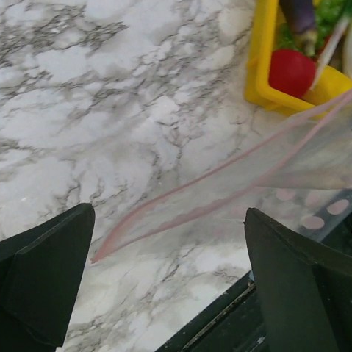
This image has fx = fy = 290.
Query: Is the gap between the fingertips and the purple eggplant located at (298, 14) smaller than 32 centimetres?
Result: no
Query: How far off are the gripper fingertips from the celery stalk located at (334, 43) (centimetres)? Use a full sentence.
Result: The straight-line distance between the gripper tips and the celery stalk located at (334, 43) is 44 centimetres.
